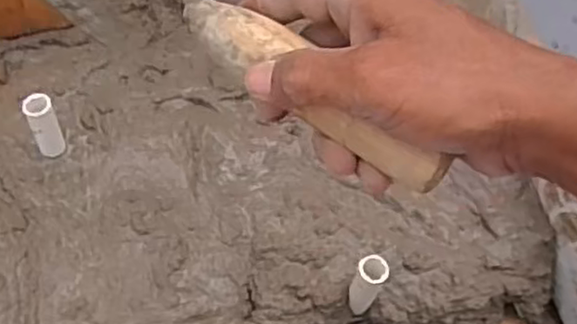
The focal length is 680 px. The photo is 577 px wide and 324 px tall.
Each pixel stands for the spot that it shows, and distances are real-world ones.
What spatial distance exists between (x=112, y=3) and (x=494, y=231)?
1.353 feet

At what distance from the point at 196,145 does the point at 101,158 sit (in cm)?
8.6

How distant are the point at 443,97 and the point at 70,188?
435 mm

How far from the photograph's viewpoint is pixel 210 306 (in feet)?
1.842

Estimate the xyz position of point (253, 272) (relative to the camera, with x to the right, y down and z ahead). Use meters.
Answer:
(-0.030, 0.094, 0.580)

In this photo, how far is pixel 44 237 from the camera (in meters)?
0.563

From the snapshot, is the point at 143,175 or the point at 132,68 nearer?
the point at 143,175

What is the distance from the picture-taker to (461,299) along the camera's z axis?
0.582 metres

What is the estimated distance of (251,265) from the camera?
1.908ft

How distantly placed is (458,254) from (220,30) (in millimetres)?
381

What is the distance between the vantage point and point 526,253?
0.610 metres

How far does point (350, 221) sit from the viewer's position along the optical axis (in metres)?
0.599

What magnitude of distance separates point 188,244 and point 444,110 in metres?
0.378

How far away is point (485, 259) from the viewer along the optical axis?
605mm

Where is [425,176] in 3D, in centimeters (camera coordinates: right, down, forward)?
(5.4, 0.6, 27.0)

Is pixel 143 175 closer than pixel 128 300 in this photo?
No

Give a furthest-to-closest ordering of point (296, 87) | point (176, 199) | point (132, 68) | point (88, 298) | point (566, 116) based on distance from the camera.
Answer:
1. point (132, 68)
2. point (176, 199)
3. point (88, 298)
4. point (296, 87)
5. point (566, 116)

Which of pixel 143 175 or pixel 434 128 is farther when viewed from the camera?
pixel 143 175

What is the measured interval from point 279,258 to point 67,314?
0.176 meters

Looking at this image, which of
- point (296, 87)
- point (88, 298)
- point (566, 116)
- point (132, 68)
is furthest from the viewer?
point (132, 68)

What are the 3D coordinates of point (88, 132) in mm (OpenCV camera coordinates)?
(-182, -27, 622)

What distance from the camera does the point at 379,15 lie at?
0.254 metres

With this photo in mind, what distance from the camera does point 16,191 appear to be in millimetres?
580
